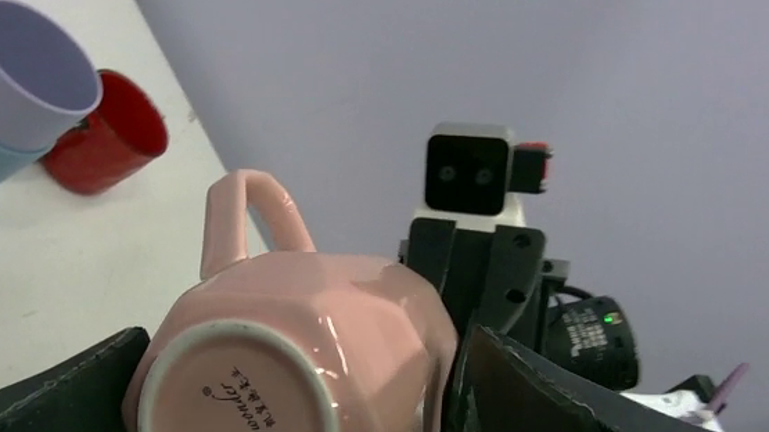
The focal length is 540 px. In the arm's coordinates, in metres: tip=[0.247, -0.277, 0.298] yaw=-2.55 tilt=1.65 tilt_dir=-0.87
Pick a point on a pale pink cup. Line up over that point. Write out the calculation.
Pale pink cup: at (298, 406)
Spot straight below the gripper: below the picture
Error right in the picture ~ -0.020 m
Error up in the picture ~ -0.031 m (as if seen from straight overhead; perspective puts the point's pixel above the landing spot)
Picture right, in the arm's axes = (cos(yaw), sin(yaw)) = (cos(-2.55), sin(-2.55)) = (-0.830, -0.558)
Picture up, in the arm's axes = (-sin(yaw), cos(yaw)) = (0.558, -0.830)
Move = error right * picture right + error up * picture up = -0.020 * (-0.830, -0.558) + (-0.031) * (0.558, -0.830) = (-0.001, 0.037) m
Target = tip + move = (0.247, -0.277) + (-0.001, 0.037) = (0.246, -0.240) m
Length of the move = sqrt((-0.001)**2 + 0.037**2) = 0.037 m
Already lined up (within 0.02 m)? 0.037 >= 0.02, so no
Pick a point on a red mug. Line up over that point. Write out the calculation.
Red mug: at (111, 136)
Spot straight below the gripper: below the picture
Error right in the picture ~ -0.032 m
Error up in the picture ~ 0.336 m
Picture right, in the arm's axes = (cos(yaw), sin(yaw)) = (cos(-2.55), sin(-2.55)) = (-0.830, -0.558)
Picture up, in the arm's axes = (-sin(yaw), cos(yaw)) = (0.558, -0.830)
Move = error right * picture right + error up * picture up = -0.032 * (-0.830, -0.558) + 0.336 * (0.558, -0.830) = (0.214, -0.261) m
Target = tip + move = (0.247, -0.277) + (0.214, -0.261) = (0.461, -0.538) m
Length of the move = sqrt(0.214**2 + (-0.261)**2) = 0.338 m
Already lined up (within 0.02 m)? 0.338 >= 0.02, so no
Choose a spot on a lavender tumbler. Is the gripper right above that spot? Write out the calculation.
Lavender tumbler: at (18, 64)
Spot straight below the gripper: below the picture
Error right in the picture ~ -0.111 m
Error up in the picture ~ 0.259 m
Picture right, in the arm's axes = (cos(yaw), sin(yaw)) = (cos(-2.55), sin(-2.55)) = (-0.830, -0.558)
Picture up, in the arm's axes = (-sin(yaw), cos(yaw)) = (0.558, -0.830)
Move = error right * picture right + error up * picture up = -0.111 * (-0.830, -0.558) + 0.259 * (0.558, -0.830) = (0.237, -0.153) m
Target = tip + move = (0.247, -0.277) + (0.237, -0.153) = (0.484, -0.430) m
Length of the move = sqrt(0.237**2 + (-0.153)**2) = 0.282 m
Lined up (within 0.02 m)? 0.282 >= 0.02, so no
